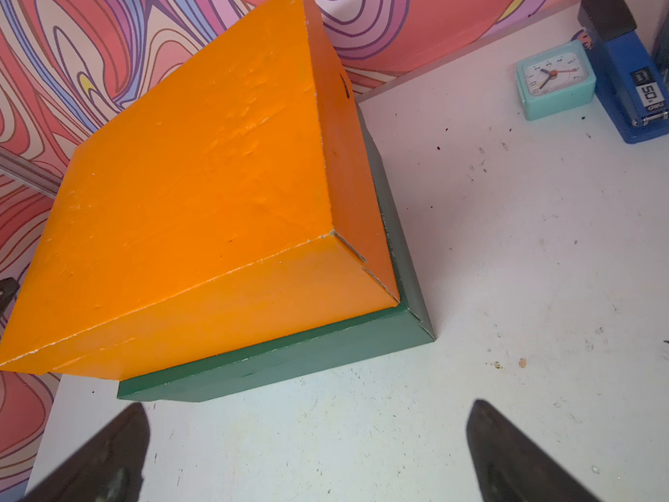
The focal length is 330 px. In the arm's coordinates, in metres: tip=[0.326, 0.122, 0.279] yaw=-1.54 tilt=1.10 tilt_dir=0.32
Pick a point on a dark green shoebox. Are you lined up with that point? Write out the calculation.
Dark green shoebox: at (386, 331)
Spot straight below the gripper: (458, 444)
Offset right in the picture ~ -0.030 m
Offset up in the picture ~ 0.076 m
Picture right, in the arm's axes = (cos(yaw), sin(yaw)) = (cos(-1.54), sin(-1.54)) = (0.031, -1.000)
Picture up, in the arm's axes = (-sin(yaw), cos(yaw)) = (1.000, 0.031)
Move = offset right * picture right + offset up * picture up = -0.030 * (0.031, -1.000) + 0.076 * (1.000, 0.031) = (0.075, 0.032) m
New position = tip + move = (0.326, 0.122) + (0.075, 0.032) = (0.401, 0.154) m
Length of the move = sqrt(0.075**2 + 0.032**2) = 0.082 m
Lined up (within 0.02 m)? 0.082 >= 0.02, so no
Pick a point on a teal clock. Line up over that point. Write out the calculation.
Teal clock: at (556, 78)
Spot straight below the gripper: (458, 444)
Offset right in the picture ~ 0.177 m
Offset up in the picture ~ 0.320 m
Picture right, in the arm's axes = (cos(yaw), sin(yaw)) = (cos(-1.54), sin(-1.54)) = (0.031, -1.000)
Picture up, in the arm's axes = (-sin(yaw), cos(yaw)) = (1.000, 0.031)
Move = offset right * picture right + offset up * picture up = 0.177 * (0.031, -1.000) + 0.320 * (1.000, 0.031) = (0.325, -0.167) m
New position = tip + move = (0.326, 0.122) + (0.325, -0.167) = (0.651, -0.045) m
Length of the move = sqrt(0.325**2 + (-0.167)**2) = 0.365 m
Lined up already (within 0.02 m)? 0.365 >= 0.02, so no
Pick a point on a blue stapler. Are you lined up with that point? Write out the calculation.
Blue stapler: at (634, 96)
Spot straight below the gripper: (458, 444)
Offset right in the picture ~ 0.217 m
Offset up in the picture ~ 0.257 m
Picture right, in the arm's axes = (cos(yaw), sin(yaw)) = (cos(-1.54), sin(-1.54)) = (0.031, -1.000)
Picture up, in the arm's axes = (-sin(yaw), cos(yaw)) = (1.000, 0.031)
Move = offset right * picture right + offset up * picture up = 0.217 * (0.031, -1.000) + 0.257 * (1.000, 0.031) = (0.264, -0.209) m
New position = tip + move = (0.326, 0.122) + (0.264, -0.209) = (0.590, -0.087) m
Length of the move = sqrt(0.264**2 + (-0.209)**2) = 0.337 m
Lined up (within 0.02 m)? 0.337 >= 0.02, so no
